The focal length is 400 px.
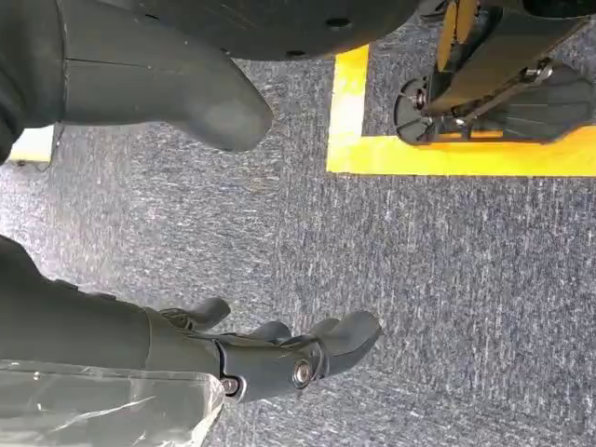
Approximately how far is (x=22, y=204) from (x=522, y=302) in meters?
1.53

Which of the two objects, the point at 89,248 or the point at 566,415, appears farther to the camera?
the point at 89,248

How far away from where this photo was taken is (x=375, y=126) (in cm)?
66.6

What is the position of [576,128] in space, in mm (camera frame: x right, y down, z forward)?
(340, -117, 512)

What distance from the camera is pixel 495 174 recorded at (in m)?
0.57

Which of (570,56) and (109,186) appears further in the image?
(109,186)

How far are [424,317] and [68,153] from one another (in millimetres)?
1143

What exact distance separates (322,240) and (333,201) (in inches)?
2.80

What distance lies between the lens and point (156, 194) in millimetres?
966

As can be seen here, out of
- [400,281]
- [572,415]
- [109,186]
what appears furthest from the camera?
[109,186]

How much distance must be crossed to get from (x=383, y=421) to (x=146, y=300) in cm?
61.8

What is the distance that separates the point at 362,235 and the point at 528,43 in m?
0.43

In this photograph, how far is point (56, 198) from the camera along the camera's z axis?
4.066ft

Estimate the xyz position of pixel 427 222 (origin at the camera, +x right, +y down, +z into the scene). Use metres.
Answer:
(0.193, -0.002, 0.617)

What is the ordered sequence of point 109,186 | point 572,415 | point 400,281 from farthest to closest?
1. point 109,186
2. point 400,281
3. point 572,415

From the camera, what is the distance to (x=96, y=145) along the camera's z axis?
3.689ft

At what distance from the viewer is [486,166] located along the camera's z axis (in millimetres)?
576

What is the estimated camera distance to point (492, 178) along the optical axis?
1.876ft

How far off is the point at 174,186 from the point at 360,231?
47.9 centimetres

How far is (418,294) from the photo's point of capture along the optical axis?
2.038 ft

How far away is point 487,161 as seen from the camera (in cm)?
57.6

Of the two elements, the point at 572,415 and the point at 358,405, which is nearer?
the point at 572,415

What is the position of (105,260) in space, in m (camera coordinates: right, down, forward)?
(-0.530, 0.101, 1.073)
